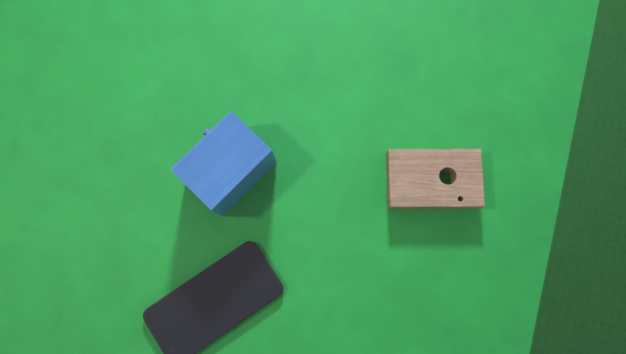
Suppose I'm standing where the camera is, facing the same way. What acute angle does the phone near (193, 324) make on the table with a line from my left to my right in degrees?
34
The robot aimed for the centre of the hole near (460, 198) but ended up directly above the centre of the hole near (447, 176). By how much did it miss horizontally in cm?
2.9
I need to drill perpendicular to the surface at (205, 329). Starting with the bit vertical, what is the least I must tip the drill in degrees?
0
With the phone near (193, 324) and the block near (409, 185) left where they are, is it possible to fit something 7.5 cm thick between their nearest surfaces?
yes
